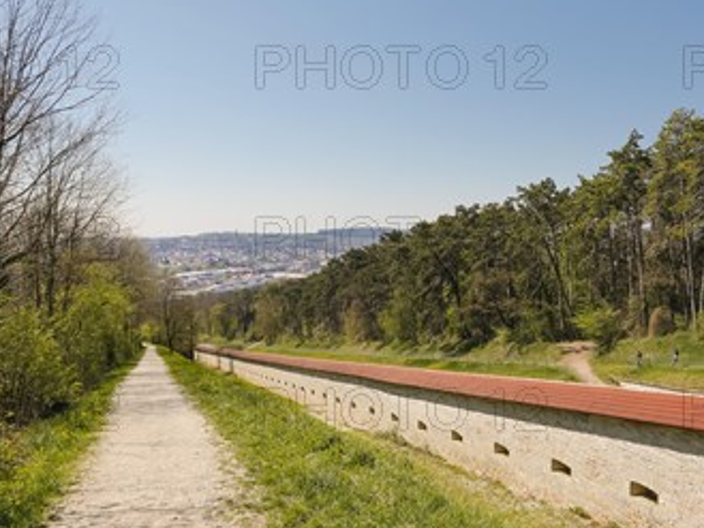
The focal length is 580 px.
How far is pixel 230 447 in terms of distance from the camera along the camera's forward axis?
12.8 metres

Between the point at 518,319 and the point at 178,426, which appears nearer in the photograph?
the point at 178,426

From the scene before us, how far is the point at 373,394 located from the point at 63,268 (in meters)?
12.9

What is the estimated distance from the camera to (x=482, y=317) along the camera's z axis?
4699cm

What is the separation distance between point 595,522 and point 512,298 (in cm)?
3931

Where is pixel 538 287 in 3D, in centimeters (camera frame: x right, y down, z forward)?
(1702, 214, 5015)

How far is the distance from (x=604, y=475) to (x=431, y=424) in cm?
672

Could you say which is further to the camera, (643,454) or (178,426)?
(178,426)

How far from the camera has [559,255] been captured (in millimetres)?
49337

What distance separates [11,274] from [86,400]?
4940mm

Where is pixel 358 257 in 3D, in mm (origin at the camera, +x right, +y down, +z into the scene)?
(1362, -696, 75395)

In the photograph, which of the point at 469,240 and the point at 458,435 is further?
the point at 469,240

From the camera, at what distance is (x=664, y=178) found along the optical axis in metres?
35.8

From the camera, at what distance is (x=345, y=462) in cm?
1019

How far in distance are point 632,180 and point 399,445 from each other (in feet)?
113

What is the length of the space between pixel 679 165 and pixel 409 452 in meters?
27.9

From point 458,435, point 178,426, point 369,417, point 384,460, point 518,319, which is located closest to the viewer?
point 384,460

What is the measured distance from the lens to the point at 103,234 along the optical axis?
2832cm

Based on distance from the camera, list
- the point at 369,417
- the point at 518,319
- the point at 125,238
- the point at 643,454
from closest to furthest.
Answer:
the point at 643,454
the point at 369,417
the point at 125,238
the point at 518,319

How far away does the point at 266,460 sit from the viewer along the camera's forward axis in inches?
427

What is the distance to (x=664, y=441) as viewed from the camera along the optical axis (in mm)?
7958

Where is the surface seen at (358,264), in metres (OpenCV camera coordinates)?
(1.35, 0.13, 75.09)

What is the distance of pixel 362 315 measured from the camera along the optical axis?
69.9 metres
